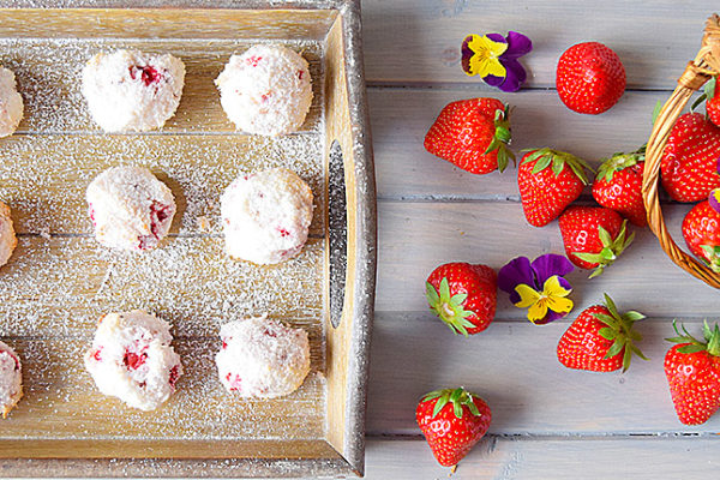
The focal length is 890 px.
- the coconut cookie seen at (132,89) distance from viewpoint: 40.9 centimetres
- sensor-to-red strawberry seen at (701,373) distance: 42.5 centimetres
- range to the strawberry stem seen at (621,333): 43.0 centimetres
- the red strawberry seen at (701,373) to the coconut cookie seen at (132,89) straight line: 29.9 centimetres
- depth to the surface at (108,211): 40.7 centimetres
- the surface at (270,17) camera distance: 41.2 centimetres
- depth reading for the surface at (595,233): 42.8 centimetres
